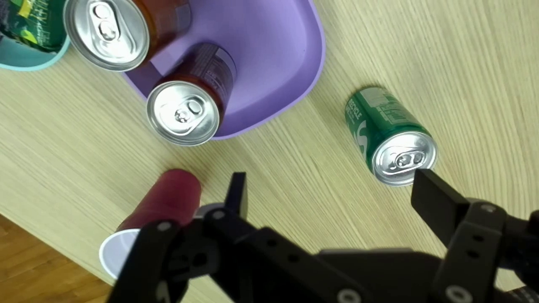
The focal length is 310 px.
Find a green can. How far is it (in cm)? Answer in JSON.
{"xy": [393, 140], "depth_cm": 24.5}
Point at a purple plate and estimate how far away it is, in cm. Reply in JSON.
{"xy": [268, 30], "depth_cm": 29.8}
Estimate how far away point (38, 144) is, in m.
0.370
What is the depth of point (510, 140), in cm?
36.3
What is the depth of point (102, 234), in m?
0.450
